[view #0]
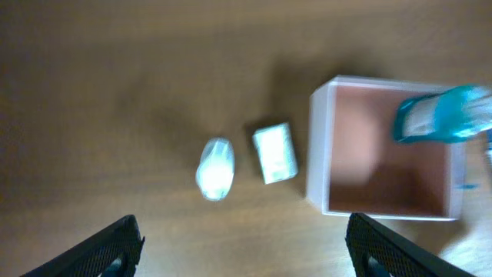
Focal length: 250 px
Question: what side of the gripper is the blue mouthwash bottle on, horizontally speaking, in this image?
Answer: Right.

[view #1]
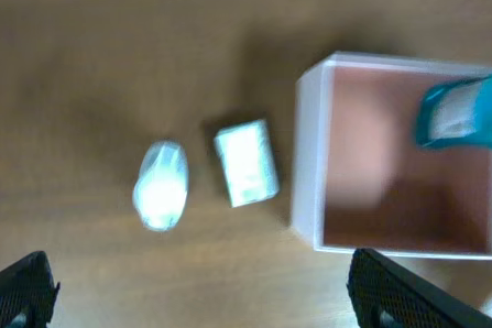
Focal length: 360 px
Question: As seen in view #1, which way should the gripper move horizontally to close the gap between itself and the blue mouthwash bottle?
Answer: Right.

